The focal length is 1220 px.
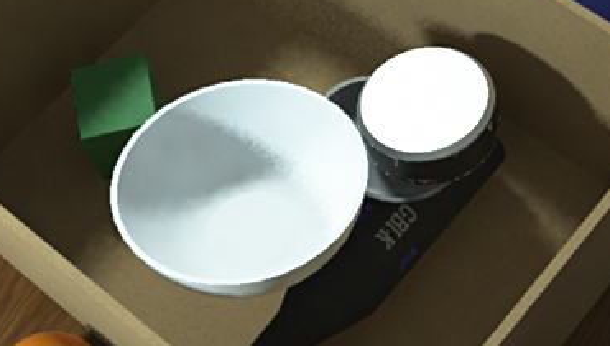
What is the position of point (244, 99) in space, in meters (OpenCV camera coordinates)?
(-0.036, -0.044, 0.742)

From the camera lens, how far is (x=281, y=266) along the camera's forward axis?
2.339 ft

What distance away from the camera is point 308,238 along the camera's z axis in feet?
2.370

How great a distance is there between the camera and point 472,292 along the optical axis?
2.613 feet

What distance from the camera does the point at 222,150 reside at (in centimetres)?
75.4

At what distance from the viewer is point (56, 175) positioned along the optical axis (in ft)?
2.862

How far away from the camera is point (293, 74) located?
888 millimetres

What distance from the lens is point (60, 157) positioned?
2.883 ft

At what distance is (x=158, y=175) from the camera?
735 millimetres

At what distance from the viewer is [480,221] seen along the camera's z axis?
81.9 centimetres
